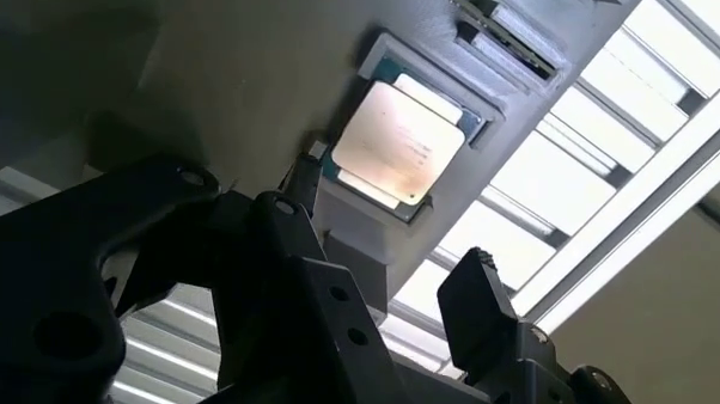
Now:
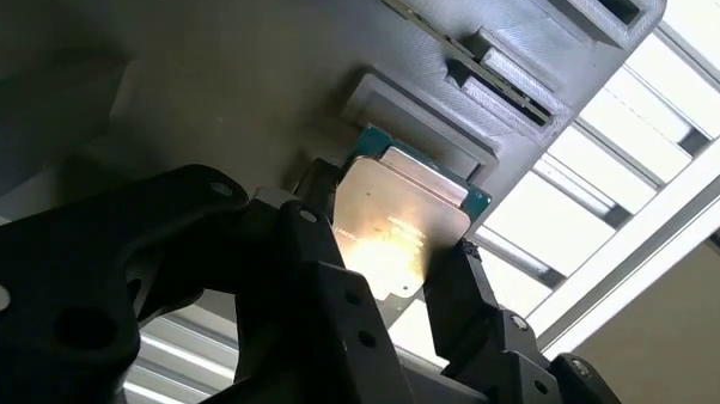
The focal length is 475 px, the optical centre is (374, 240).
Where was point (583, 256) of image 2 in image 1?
[586, 215]
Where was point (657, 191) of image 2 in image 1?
[655, 151]
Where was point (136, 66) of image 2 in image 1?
[165, 29]
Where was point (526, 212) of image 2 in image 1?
[531, 172]
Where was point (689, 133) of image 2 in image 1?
[686, 93]
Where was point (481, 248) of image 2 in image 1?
[488, 208]
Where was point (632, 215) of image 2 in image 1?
[632, 175]
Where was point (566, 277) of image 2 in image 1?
[570, 237]
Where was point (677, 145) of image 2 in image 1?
[675, 105]
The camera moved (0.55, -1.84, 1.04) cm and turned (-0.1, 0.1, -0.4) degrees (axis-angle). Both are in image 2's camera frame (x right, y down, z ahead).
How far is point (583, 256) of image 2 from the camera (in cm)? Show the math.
In image 1: (586, 215)
Lens distortion: small
Corrected for the turn = (586, 215) rotated by (0.1, -0.1, 0.4) degrees = (585, 216)
Disparity in y = 216 - 256 = -40 px
Pixels from centre = 216 - 240 = -24 px
Depth = (focal length × move down - pixels from centre × move ahead) / disparity = (475 × (-1.84) - (-24) × 1.04) / (-40) = (-874 - (-24.96)) / (-40) = -849.04 / (-40) = 21.2 cm
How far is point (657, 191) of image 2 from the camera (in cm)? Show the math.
In image 1: (655, 151)
Lens distortion: small
Corrected for the turn = (655, 151) rotated by (0.1, -0.1, 0.4) degrees = (655, 152)
Disparity in y = 152 - 191 = -39 px
Pixels from centre = 152 - 240 = -88 px
Depth = (focal length × move down - pixels from centre × move ahead) / disparity = (475 × (-1.84) - (-88) × 1.04) / (-39) = (-874 - (-91.52)) / (-39) = -782.48 / (-39) = 20.1 cm
